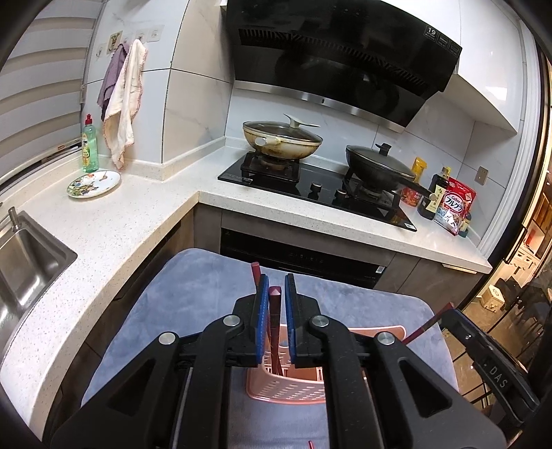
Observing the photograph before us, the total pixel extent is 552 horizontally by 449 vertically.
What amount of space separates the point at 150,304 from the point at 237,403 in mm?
225

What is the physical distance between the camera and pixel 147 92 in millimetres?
454

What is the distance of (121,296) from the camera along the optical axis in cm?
30.7

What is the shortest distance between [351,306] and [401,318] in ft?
0.461

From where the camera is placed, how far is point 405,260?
0.646 m

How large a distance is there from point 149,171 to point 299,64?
735mm

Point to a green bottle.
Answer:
(89,146)

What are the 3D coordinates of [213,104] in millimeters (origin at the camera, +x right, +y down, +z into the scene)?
(-275, -518, 787)

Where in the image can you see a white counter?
[114, 228]

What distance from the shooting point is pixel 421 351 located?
0.325m

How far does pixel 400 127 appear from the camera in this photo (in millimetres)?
857

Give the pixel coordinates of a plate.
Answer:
[94, 183]

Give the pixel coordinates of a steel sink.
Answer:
[24,269]

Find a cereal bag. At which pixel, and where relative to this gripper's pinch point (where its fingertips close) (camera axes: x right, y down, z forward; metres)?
(453, 207), offset (0.865, -0.117, 0.640)

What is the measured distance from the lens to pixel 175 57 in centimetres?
41.0

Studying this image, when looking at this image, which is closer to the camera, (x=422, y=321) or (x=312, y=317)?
(x=312, y=317)

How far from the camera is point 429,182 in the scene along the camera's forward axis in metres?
1.026

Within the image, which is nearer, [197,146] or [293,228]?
[293,228]

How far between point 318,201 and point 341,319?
40.1 centimetres

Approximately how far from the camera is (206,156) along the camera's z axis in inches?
33.89

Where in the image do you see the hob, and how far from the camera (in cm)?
(310, 190), 75.4 cm

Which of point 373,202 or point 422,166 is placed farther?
point 422,166

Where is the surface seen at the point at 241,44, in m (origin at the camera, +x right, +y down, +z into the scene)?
(-0.150, -0.765, 0.654)
